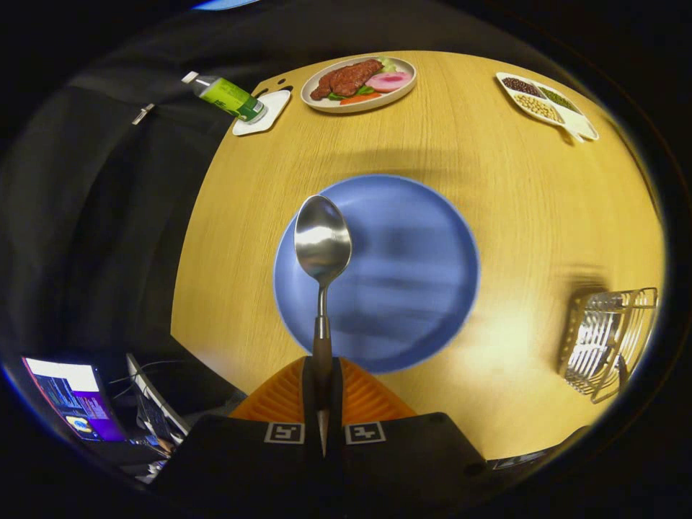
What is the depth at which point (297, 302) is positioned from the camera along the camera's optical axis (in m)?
0.254

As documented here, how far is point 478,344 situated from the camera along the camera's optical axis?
18.4cm

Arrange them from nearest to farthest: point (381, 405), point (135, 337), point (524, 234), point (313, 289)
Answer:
1. point (381, 405)
2. point (524, 234)
3. point (313, 289)
4. point (135, 337)

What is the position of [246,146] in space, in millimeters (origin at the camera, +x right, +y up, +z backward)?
(-187, 257, -384)

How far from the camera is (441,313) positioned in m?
0.197

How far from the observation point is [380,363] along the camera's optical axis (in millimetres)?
200

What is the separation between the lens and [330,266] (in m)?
0.160

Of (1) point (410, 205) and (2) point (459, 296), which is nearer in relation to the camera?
(2) point (459, 296)

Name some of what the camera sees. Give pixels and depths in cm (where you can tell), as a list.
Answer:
- wire cutlery holder (607, 339)
- laptop (75, 396)
- blue plate (413, 274): 21.8 cm
- metal spoon (322, 241): 16.0 cm
- green bottle (225, 96)

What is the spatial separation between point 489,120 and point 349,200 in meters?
0.230

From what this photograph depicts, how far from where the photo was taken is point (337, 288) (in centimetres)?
24.6

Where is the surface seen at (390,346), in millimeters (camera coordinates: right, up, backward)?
(44, -94, -209)

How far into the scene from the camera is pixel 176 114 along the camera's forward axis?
1.598ft

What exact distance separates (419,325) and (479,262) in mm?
84

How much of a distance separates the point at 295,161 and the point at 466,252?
27.2cm

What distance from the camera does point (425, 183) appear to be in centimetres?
23.5

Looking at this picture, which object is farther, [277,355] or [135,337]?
[135,337]

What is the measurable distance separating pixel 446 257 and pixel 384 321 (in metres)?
0.090
